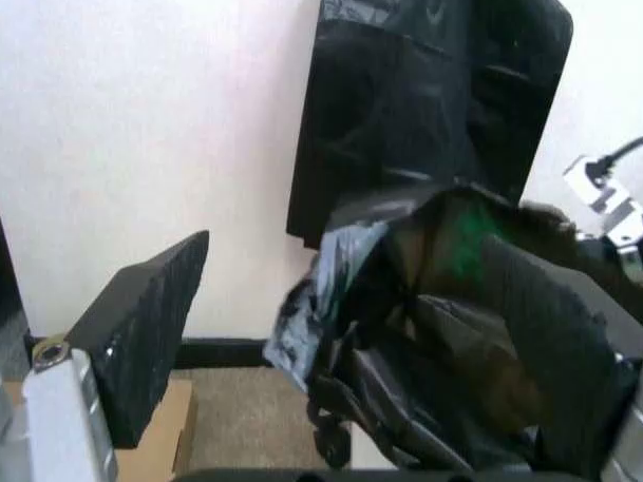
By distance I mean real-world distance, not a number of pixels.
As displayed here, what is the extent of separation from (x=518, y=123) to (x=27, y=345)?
0.795 meters

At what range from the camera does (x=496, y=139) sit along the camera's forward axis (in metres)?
0.467

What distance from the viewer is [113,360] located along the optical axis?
71 millimetres

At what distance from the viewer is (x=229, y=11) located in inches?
17.17

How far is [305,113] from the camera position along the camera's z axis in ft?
1.434

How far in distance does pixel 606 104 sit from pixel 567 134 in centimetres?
6.5

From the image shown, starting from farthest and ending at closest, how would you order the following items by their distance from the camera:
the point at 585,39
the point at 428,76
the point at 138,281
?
the point at 585,39
the point at 428,76
the point at 138,281

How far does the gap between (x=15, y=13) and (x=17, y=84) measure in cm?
6.5

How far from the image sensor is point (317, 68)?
418 mm

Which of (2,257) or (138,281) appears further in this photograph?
(2,257)

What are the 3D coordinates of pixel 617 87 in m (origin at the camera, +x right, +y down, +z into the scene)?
(0.472, -0.185, 0.553)

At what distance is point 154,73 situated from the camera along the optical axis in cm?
44.9

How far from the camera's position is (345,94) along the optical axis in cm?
43.1

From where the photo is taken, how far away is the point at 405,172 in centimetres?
47.7

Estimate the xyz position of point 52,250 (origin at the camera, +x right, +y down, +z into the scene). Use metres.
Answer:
(-0.412, 0.011, 0.513)

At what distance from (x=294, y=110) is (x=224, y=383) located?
382 millimetres

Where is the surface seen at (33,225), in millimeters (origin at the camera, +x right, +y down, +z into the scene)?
(-426, -18, 495)

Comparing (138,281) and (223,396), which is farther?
(223,396)

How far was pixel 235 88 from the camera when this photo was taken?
471 mm

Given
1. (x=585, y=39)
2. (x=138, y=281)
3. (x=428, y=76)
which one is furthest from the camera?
(x=585, y=39)

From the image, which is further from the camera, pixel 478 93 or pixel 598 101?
pixel 598 101

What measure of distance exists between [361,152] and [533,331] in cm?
38.2

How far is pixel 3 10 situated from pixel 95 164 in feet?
0.516
